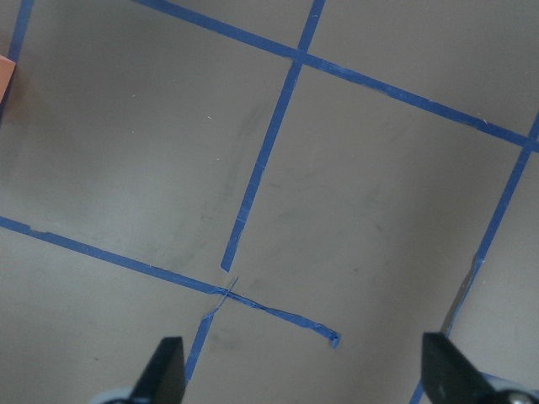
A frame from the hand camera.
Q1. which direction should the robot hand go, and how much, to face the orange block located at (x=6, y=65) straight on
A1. 247 mm left; 160 mm up

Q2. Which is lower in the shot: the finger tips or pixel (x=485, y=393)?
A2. Pixel (x=485, y=393)

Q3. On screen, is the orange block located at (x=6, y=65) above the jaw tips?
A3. Yes

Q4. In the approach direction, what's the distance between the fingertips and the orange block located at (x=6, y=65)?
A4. Roughly 196 mm

